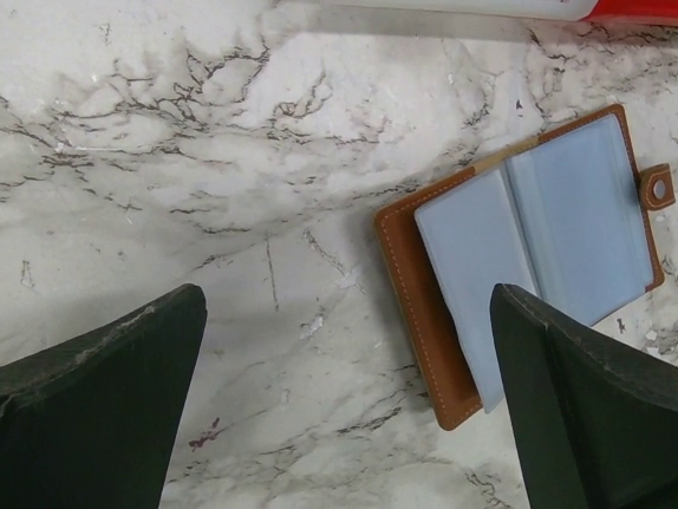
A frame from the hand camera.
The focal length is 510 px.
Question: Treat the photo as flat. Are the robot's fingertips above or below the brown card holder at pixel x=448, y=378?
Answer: above

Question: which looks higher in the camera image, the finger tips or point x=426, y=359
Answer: the finger tips

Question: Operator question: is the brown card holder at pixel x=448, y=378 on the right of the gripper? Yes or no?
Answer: yes

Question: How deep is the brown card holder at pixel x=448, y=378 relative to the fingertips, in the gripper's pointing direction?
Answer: ~1.0 centimeters

